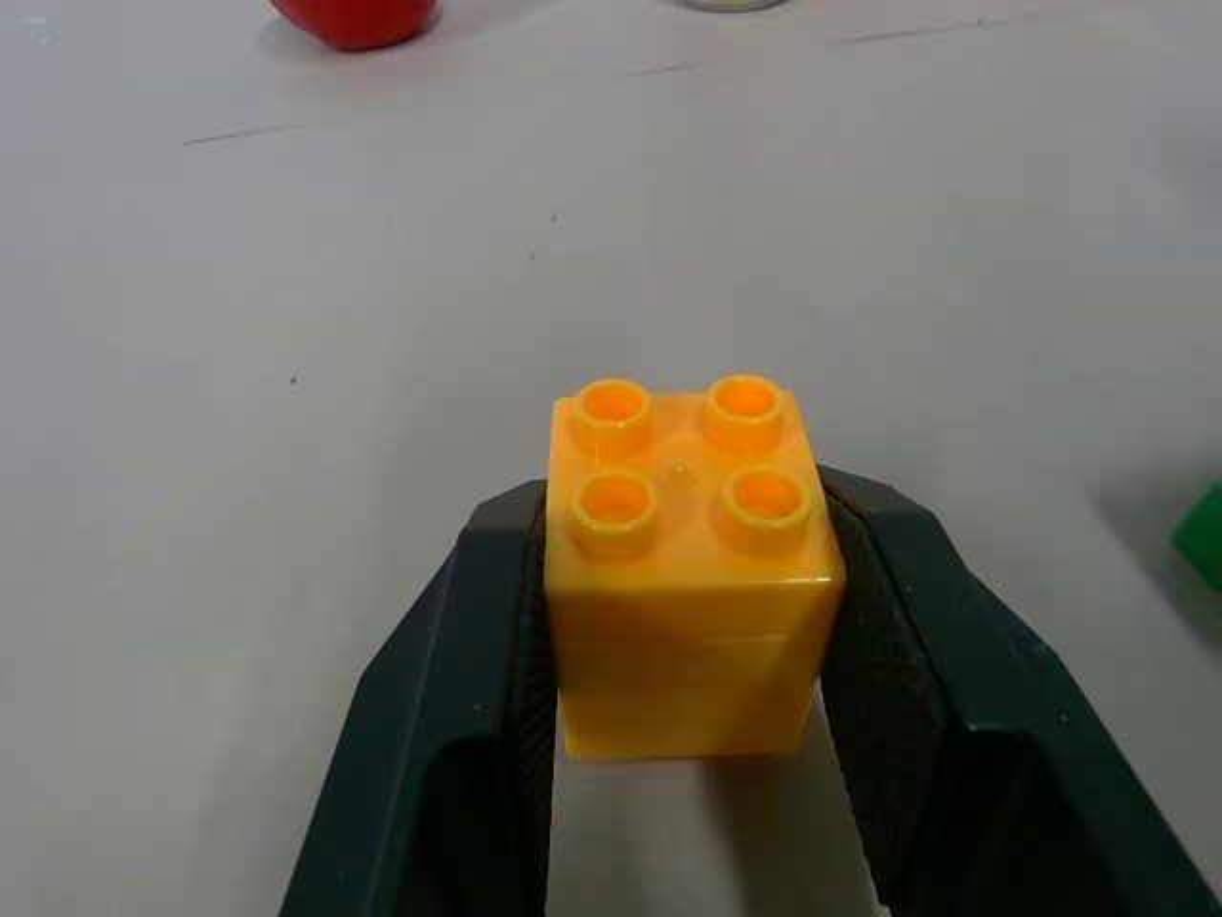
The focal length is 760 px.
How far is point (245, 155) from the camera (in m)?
0.23
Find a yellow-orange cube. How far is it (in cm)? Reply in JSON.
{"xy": [692, 575], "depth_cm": 7.6}
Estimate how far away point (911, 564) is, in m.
0.07
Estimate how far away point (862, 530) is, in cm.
7.6
